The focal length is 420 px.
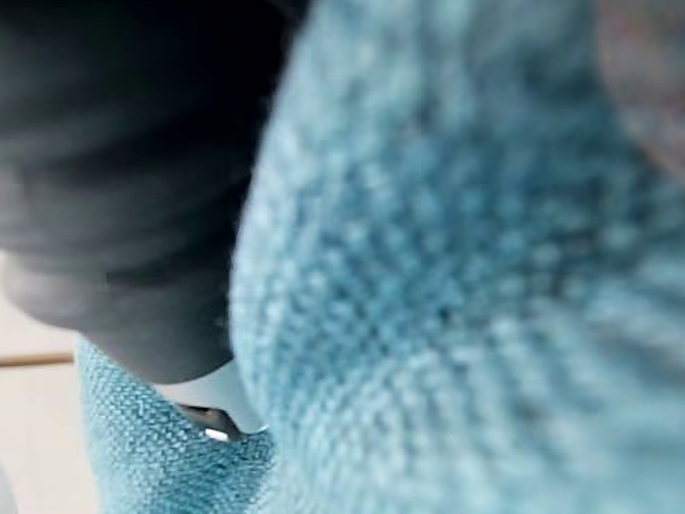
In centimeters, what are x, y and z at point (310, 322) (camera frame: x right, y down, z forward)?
(-0.4, 0.8, 5.2)

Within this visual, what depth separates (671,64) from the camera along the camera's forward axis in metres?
0.039

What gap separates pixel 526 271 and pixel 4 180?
6.4 cm

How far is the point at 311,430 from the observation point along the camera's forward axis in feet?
0.184

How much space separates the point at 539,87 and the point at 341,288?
0.092 ft

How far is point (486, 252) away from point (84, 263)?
2.24 inches

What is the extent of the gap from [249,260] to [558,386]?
1.49 inches

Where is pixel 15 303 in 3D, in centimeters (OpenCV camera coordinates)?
(-5.5, 0.8, 6.7)

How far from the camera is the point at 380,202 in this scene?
0.145ft

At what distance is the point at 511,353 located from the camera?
0.142ft

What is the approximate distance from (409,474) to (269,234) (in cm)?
3.2

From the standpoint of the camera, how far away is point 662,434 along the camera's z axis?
35 millimetres

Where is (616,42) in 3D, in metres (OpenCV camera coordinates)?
(0.025, -0.020, 0.040)

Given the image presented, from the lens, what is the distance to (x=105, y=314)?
69 millimetres

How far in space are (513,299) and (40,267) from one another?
2.63 inches

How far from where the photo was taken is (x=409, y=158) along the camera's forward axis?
0.042 m

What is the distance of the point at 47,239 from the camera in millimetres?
59

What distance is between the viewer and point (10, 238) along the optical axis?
0.058m
